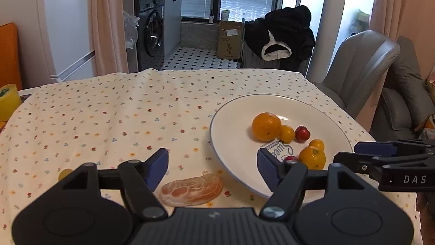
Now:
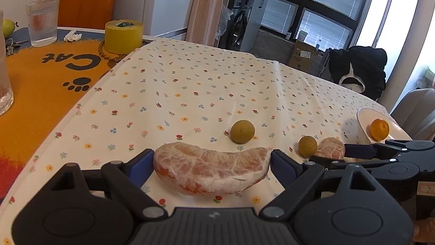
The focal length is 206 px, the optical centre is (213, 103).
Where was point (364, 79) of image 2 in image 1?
[288, 42]
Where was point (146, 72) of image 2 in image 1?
[11, 139]
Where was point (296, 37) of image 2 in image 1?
[219, 18]
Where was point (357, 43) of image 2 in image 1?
[282, 5]
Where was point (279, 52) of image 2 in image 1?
[206, 37]
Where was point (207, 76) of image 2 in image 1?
[63, 120]
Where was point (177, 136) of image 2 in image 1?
[28, 194]
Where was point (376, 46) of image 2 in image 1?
[299, 3]
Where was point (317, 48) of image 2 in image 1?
[243, 22]
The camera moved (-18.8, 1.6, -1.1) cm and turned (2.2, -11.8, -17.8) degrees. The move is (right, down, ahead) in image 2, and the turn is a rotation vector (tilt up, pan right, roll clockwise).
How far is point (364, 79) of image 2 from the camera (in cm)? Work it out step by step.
Match in image 1: (288, 42)
Lens distortion: too large to triangulate
Depth ≈ 98.6 cm
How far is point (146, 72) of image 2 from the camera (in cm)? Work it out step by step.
Match in image 1: (11, 139)
Lens distortion: too large to triangulate
Depth ≈ 27.7 cm
